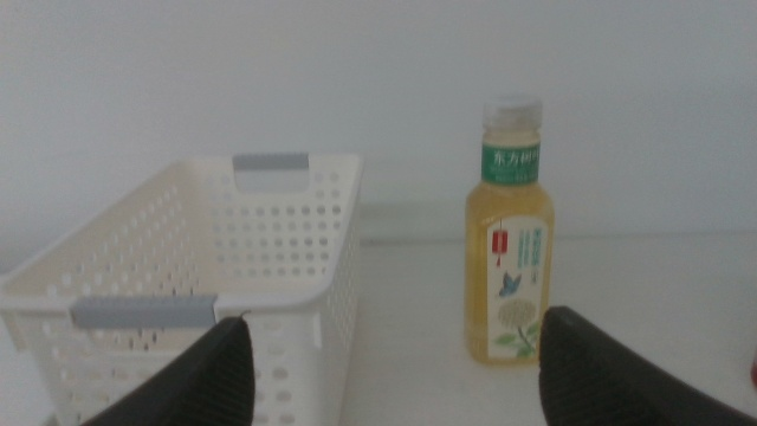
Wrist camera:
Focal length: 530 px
Q1. If the dustbin were nudged slightly to the left in the image, would the gap between it and the tea bottle at 510,237 in the photo shrink?
A1. no

Q2. To correct an aim that landed on the tea bottle at 510,237 when the dustbin was the target, which way in the image should it move, left or right?
A2. left

